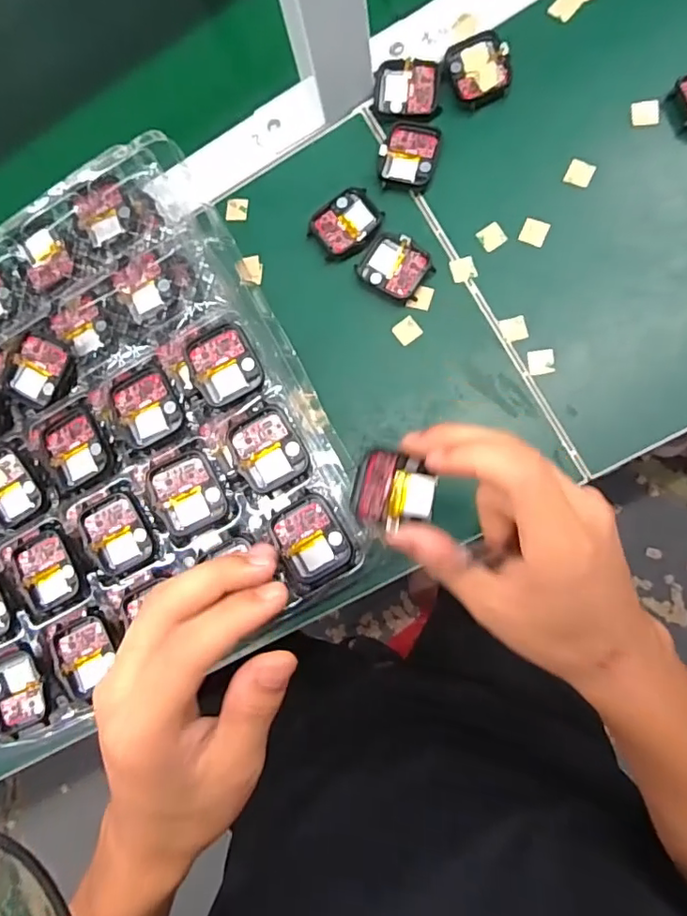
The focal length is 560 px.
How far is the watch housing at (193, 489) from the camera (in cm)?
31.9
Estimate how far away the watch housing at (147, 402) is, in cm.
32.8
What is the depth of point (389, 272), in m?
0.377
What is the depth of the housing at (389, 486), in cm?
27.9
